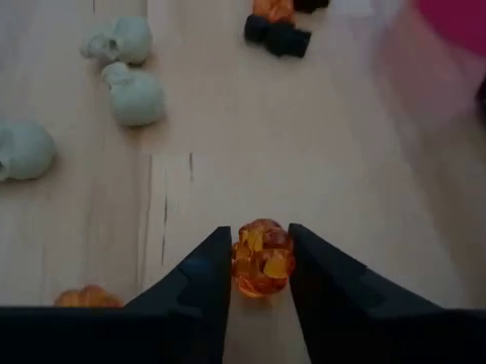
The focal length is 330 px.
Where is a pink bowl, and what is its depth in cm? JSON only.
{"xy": [471, 21], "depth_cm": 17.0}
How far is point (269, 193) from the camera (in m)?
0.130
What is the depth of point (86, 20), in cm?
18.5
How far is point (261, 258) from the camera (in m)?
0.092
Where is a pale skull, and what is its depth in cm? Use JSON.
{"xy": [12, 155], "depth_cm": 11.8}
